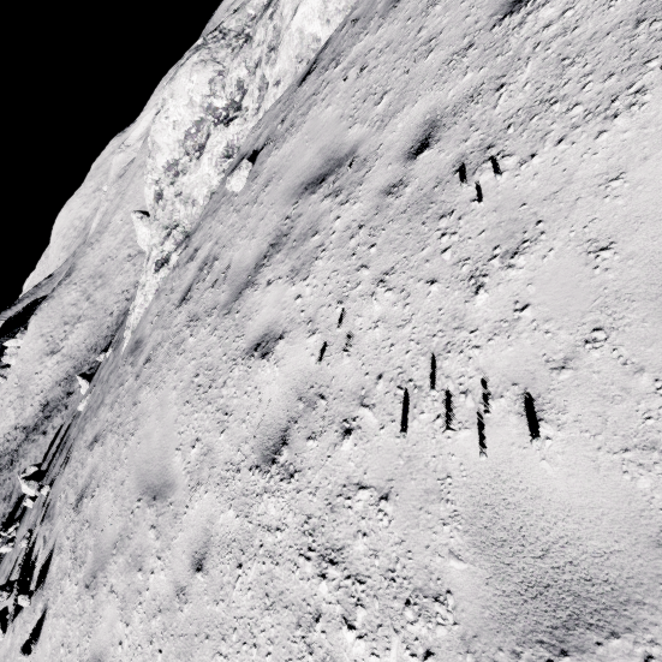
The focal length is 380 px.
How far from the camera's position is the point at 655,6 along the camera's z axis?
2.01 meters

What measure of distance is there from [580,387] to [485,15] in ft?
10.3

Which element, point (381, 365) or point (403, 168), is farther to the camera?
point (403, 168)

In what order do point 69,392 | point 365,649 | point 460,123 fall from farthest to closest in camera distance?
point 69,392, point 460,123, point 365,649

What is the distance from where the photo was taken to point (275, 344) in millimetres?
3727

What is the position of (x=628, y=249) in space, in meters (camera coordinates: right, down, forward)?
(1.40, -0.38, 1.76)

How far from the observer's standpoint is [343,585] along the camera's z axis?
2451mm

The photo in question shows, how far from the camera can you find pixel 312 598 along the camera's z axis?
2.60 metres

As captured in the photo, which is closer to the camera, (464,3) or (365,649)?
(365,649)

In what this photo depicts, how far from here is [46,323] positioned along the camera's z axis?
67.0m

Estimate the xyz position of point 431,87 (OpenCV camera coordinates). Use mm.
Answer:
(885, -2137, 3274)

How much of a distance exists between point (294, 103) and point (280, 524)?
581cm

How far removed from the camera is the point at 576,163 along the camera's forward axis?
2061 mm

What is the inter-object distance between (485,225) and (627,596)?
191 cm

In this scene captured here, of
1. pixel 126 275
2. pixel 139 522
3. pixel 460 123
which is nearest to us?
pixel 460 123

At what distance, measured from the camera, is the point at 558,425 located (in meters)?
1.80

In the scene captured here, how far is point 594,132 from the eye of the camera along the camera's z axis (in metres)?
2.04

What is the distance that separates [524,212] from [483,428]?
4.15ft

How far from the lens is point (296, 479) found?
9.86 feet

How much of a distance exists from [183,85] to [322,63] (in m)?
4.94

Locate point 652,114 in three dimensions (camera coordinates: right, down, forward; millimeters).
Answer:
(1608, -1080, 1845)

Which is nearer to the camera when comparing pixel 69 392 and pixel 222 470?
pixel 222 470

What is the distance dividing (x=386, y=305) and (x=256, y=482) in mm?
1897
